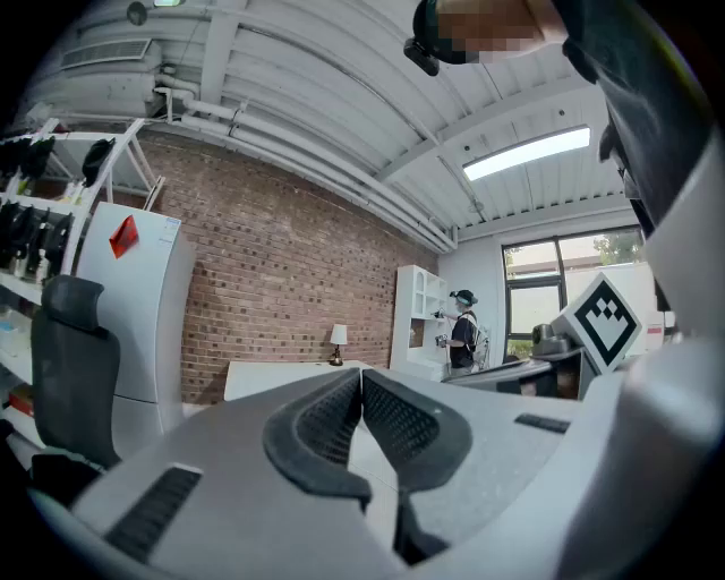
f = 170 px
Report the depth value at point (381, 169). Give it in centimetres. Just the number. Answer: 171.2
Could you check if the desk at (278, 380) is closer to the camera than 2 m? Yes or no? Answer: yes
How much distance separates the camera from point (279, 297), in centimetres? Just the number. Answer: 135.5
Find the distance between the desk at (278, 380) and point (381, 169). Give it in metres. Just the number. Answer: 2.239
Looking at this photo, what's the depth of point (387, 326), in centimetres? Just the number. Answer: 212.9
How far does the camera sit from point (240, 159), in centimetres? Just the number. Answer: 112.6
